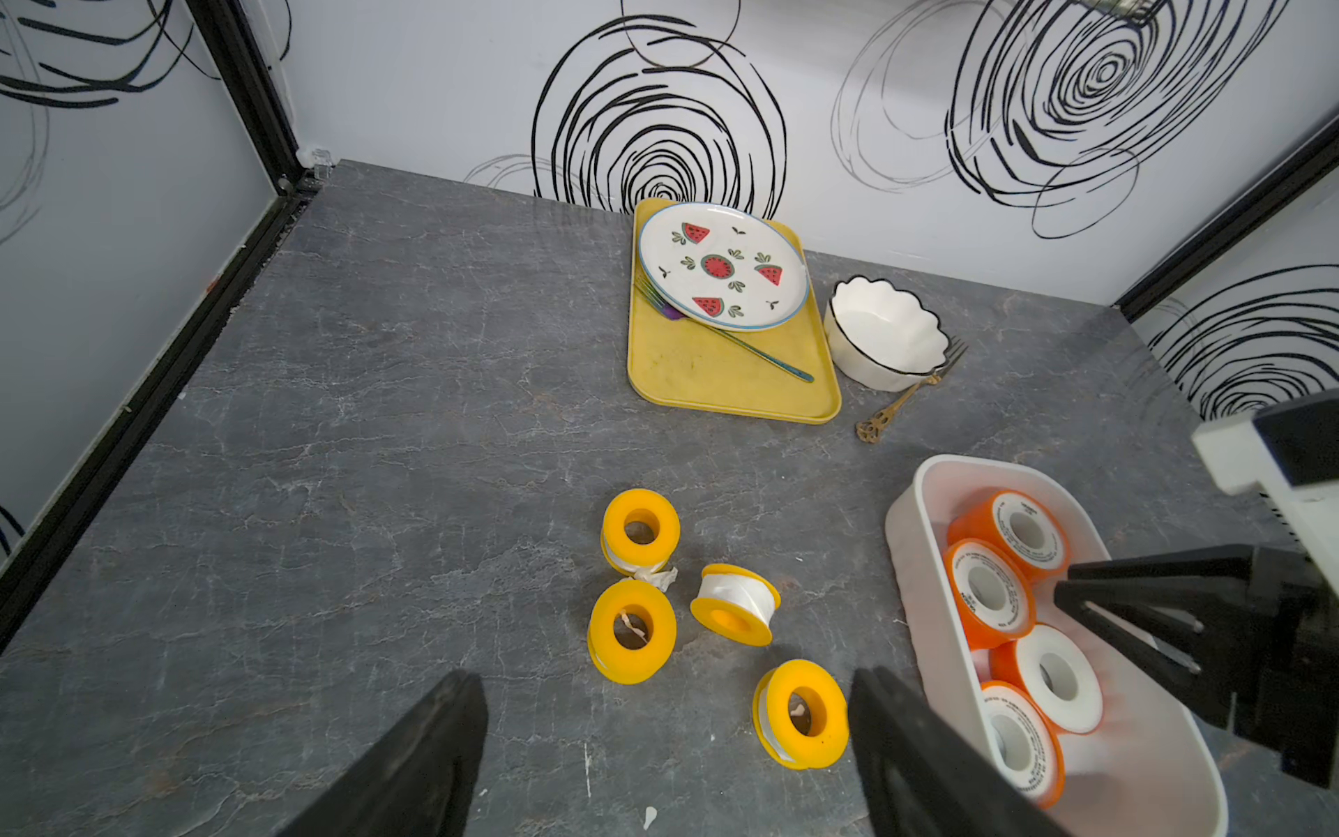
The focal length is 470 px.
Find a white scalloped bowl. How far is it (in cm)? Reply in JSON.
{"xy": [886, 338], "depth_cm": 55.2}
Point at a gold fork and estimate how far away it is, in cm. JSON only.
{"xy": [872, 428], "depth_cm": 48.0}
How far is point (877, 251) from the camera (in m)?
0.669
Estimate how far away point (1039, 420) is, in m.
0.547
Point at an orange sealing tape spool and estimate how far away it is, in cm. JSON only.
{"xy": [997, 612], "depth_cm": 34.3}
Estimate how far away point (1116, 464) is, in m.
0.534
